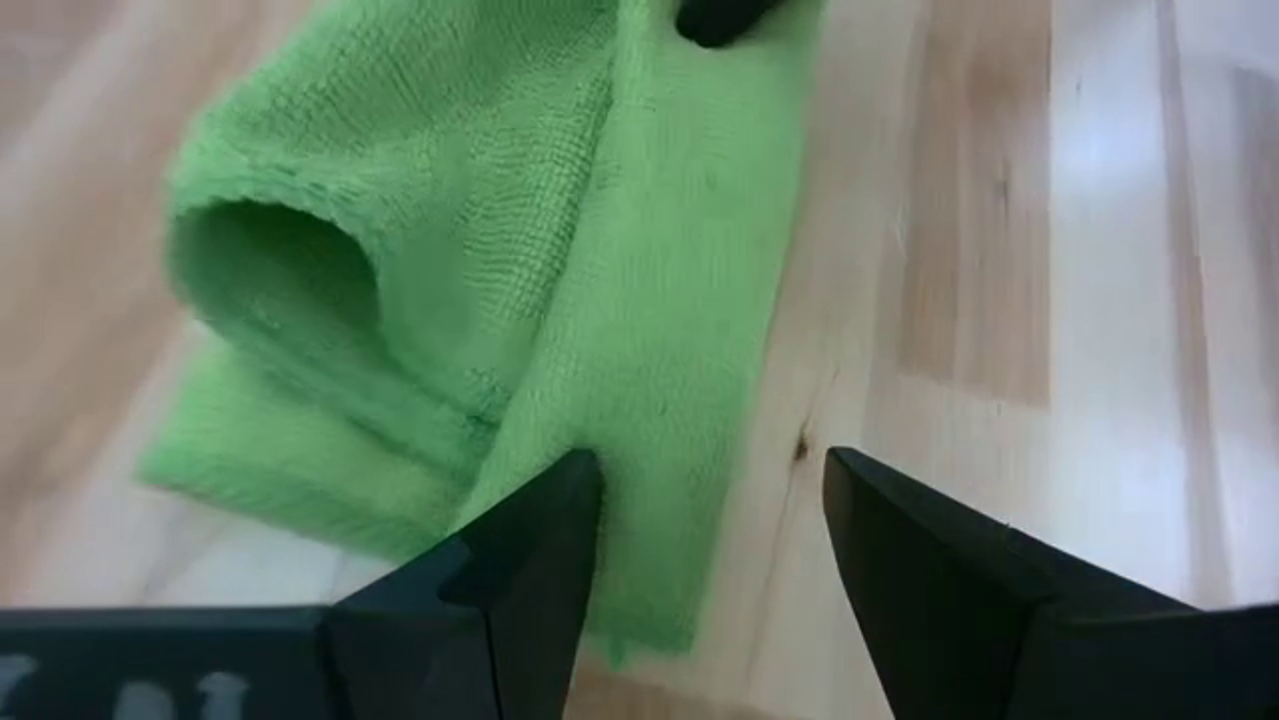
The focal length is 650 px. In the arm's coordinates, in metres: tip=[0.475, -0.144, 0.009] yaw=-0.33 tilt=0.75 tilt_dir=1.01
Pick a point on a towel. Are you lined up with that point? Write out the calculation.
Towel: at (622, 461)
Going straight down, the gripper lands at: (704, 480)
Error right in the picture: about -0.014 m
Error up in the picture: about 0.001 m
Picture right, in the arm's axes = (cos(yaw), sin(yaw)) = (cos(-0.33), sin(-0.33)) = (0.946, -0.324)
Picture up, in the arm's axes = (-sin(yaw), cos(yaw)) = (0.324, 0.946)
Move = error right * picture right + error up * picture up = -0.014 * (0.946, -0.324) + 0.001 * (0.324, 0.946) = (-0.013, 0.005) m
Target = tip + move = (0.475, -0.144) + (-0.013, 0.005) = (0.462, -0.139) m
Distance to move = sqrt((-0.013)^2 + 0.005^2) = 0.014 m
Lined up (within 0.02 m)? 0.014 < 0.02, so yes
